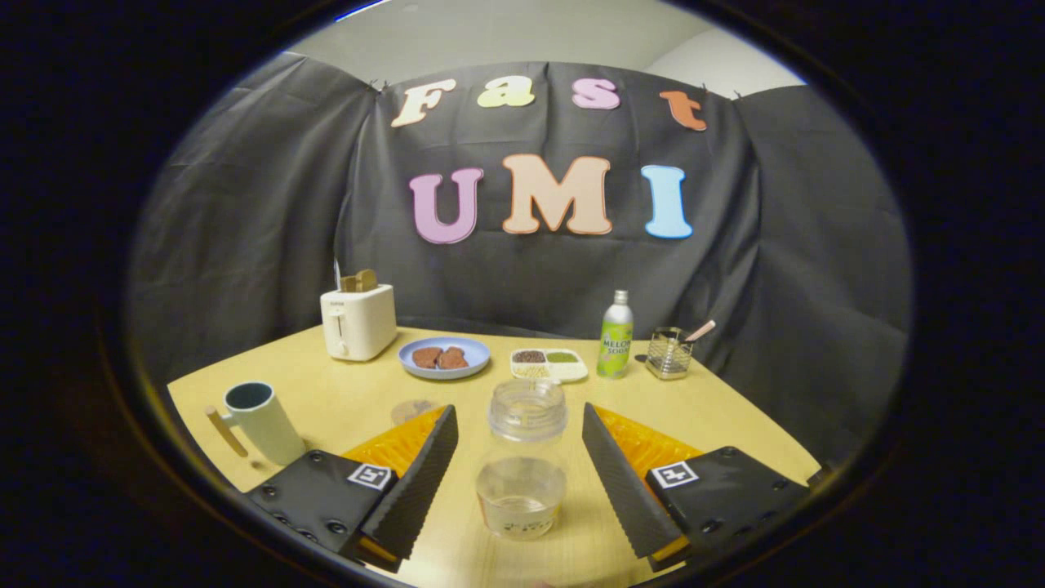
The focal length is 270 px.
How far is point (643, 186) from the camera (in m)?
0.728
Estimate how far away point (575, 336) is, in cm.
86.3
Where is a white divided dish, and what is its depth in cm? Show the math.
Location: (542, 368)
Edges: (510, 364), (585, 366)
Apparent size = √((585 - 510)² + (366 - 364)²) = 75 px
Actual size ≈ 15.1 cm
Depth = focal length × actual size / apparent size = 270 × 15.1 / 75 = 54.4 cm
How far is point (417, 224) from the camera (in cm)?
86.4
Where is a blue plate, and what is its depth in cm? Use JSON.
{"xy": [477, 352], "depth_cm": 56.7}
